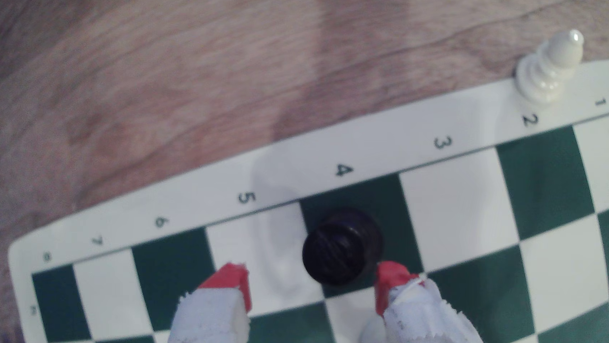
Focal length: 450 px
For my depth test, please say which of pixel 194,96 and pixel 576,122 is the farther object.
Pixel 194,96

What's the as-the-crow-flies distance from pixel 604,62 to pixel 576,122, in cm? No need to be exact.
Around 4 centimeters

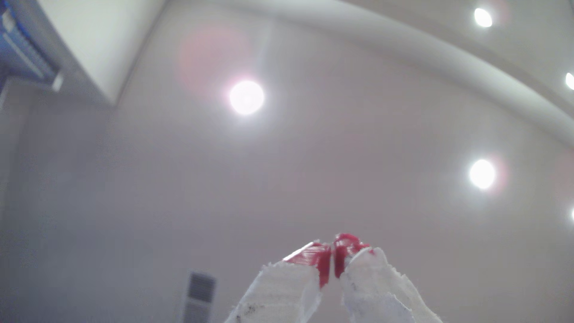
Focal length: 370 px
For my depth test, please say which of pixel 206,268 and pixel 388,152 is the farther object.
Pixel 388,152

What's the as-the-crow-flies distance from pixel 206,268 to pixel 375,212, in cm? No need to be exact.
Around 60 centimeters

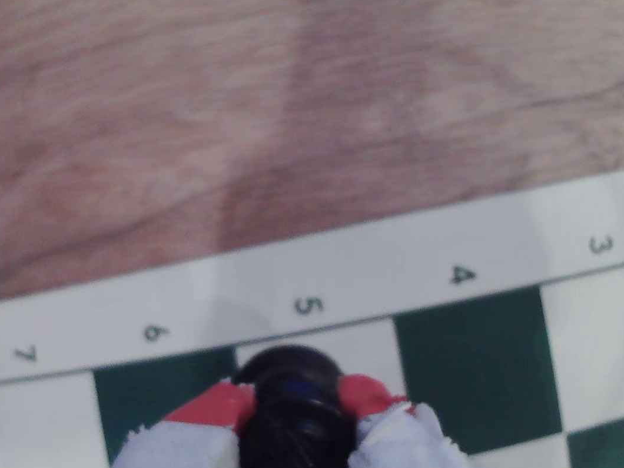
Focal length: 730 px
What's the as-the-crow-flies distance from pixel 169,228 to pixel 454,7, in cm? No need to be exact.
Around 10 centimeters

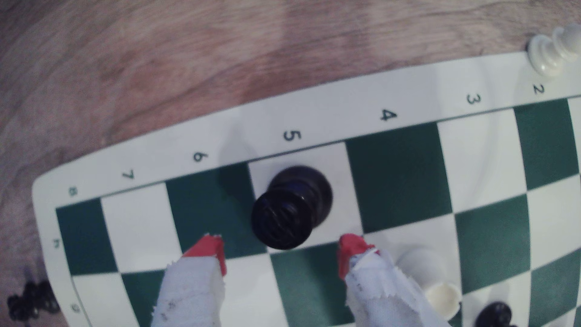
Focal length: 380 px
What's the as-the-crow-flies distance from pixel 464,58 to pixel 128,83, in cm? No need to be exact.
Around 15 centimeters

